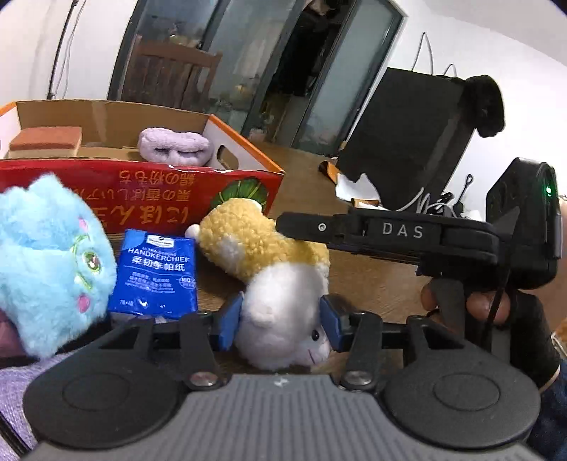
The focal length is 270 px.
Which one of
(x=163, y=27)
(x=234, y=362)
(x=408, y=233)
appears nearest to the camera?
(x=408, y=233)

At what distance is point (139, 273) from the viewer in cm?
13.6

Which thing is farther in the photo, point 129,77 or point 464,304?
point 129,77

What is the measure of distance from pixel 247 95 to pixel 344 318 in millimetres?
2168

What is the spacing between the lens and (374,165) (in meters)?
0.56

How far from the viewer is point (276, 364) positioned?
134mm

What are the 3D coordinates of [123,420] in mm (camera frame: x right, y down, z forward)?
(-33, 38, 37)

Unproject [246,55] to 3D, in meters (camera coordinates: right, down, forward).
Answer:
(-0.280, -1.394, 1.663)

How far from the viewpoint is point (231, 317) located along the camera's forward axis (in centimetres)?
11.9

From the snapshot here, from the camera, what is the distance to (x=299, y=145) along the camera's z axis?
2.47 m

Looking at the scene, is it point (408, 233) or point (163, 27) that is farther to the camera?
point (163, 27)

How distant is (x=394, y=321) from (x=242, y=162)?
23.6 cm

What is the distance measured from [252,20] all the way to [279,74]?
56.0 cm

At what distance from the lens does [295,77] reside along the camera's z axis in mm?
2020

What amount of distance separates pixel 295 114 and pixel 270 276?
2.46m

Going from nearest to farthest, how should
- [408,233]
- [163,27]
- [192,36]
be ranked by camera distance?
[408,233], [163,27], [192,36]

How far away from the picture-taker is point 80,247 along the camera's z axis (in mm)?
101

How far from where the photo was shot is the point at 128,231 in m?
0.16

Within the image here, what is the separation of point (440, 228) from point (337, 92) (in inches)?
101.69

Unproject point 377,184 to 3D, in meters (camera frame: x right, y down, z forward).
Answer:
(0.209, -0.118, 0.550)

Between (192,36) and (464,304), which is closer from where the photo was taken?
(464,304)

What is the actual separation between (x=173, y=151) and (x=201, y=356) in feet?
1.00

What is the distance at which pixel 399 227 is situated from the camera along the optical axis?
124 mm
